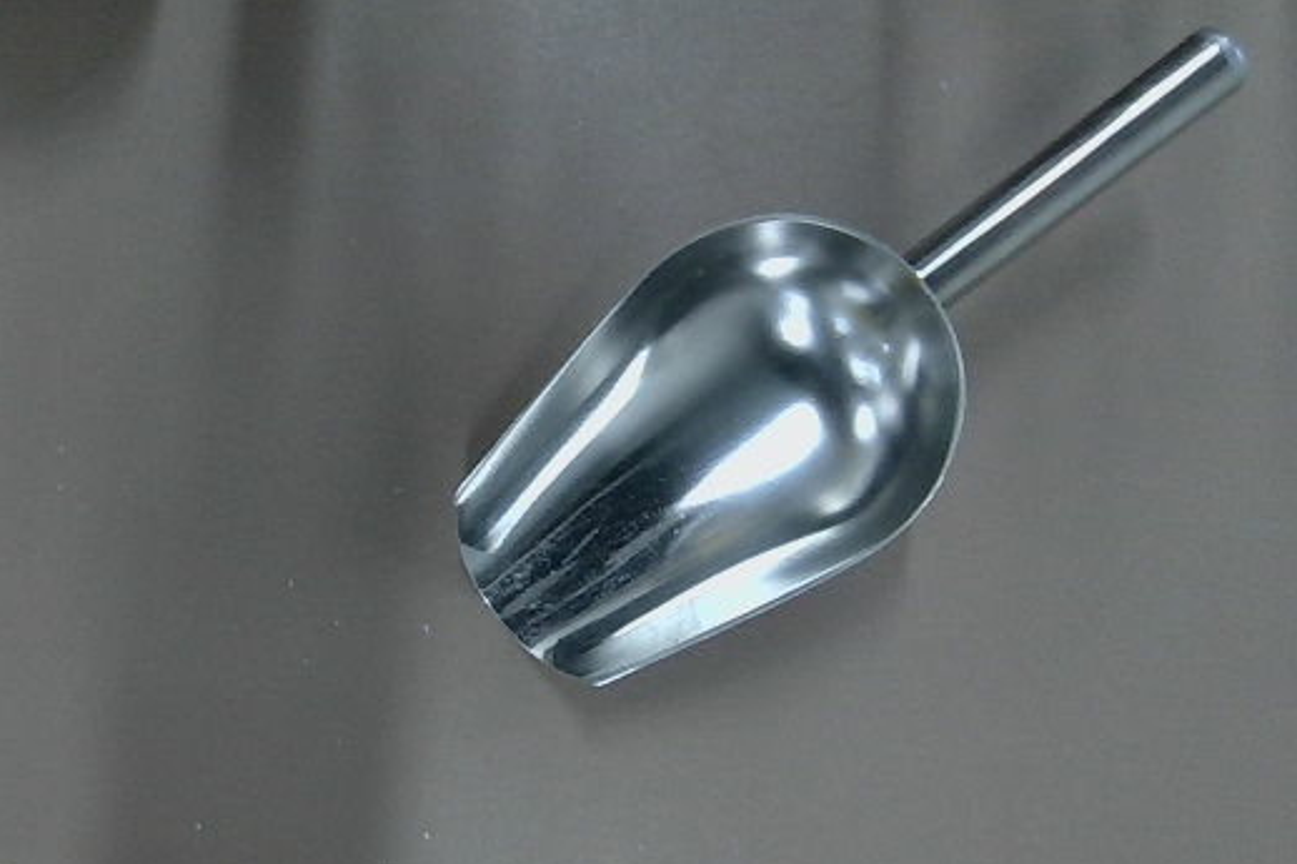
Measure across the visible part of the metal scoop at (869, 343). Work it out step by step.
Physical size ≈ 7.9 cm
Edges: (803, 218), (941, 476)
Size in the image = √((941 - 803)² + (476 - 218)²) = 293 px
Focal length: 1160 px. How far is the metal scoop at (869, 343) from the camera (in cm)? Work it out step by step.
Depth = focal length × physical size / size in the image = 1160 × 7.9 / 293 = 31.3 cm
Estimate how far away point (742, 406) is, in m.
0.33
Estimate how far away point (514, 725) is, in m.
0.35
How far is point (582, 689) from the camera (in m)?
0.35
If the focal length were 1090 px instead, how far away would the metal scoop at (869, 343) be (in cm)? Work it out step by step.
Depth = focal length × physical size / size in the image = 1090 × 7.9 / 293 = 29.4 cm
